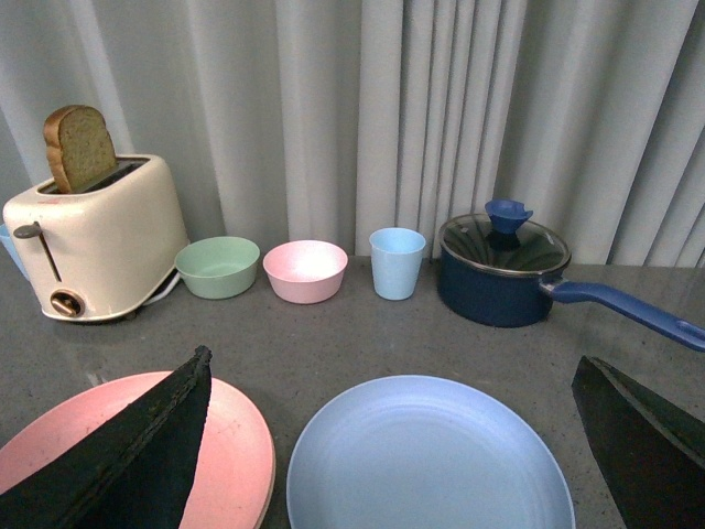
To aim at the pink plate seen at <231, 493>, where should the TCP go, across and up or down (meters)? Round it. 0.11 m to the left, 0.27 m down.
To aim at the light blue plate seen at <410, 451>, where should the TCP go, across and up or down (meters)? Round it. 0.04 m to the right, 0.28 m down.
